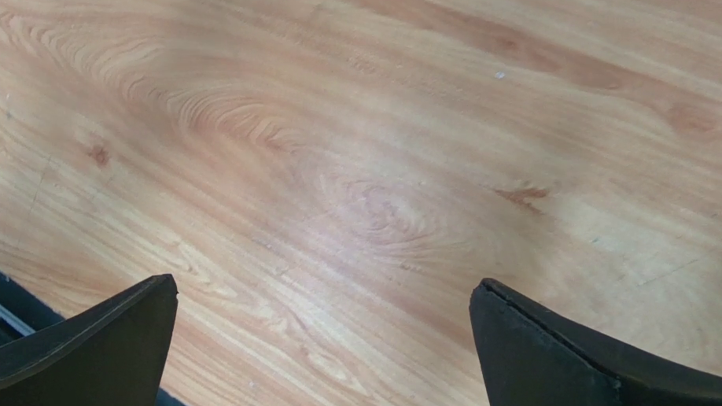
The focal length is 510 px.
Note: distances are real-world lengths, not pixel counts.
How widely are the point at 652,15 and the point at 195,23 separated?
9.39 inches

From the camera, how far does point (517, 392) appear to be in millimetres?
113

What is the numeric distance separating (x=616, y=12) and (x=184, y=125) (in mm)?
235

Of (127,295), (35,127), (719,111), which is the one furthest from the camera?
(35,127)

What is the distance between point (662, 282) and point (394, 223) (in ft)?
0.411

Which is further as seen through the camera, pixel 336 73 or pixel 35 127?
pixel 35 127

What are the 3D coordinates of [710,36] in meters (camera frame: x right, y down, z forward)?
(0.149, -0.071, 0.232)

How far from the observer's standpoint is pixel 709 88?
0.761 feet

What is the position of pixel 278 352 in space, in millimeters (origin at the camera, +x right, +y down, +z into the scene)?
(-48, 87, 288)

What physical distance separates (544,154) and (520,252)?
0.048 meters

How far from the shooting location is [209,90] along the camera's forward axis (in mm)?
301

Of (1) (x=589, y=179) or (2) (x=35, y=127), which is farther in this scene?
(2) (x=35, y=127)

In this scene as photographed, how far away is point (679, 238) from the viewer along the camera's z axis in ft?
0.768

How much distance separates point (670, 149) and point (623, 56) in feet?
0.153

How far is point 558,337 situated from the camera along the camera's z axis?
0.320 ft

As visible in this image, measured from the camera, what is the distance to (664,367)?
0.084m

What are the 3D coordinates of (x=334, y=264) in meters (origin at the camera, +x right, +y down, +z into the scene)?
(-0.015, 0.034, 0.278)

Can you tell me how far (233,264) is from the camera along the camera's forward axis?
0.971ft

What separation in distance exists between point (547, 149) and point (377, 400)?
156 mm

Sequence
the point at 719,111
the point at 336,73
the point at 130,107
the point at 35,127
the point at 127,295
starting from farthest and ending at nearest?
the point at 35,127 > the point at 130,107 > the point at 336,73 > the point at 719,111 > the point at 127,295

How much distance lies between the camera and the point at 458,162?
10.27 inches

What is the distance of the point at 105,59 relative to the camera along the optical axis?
322 mm

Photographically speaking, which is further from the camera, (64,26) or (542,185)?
(64,26)
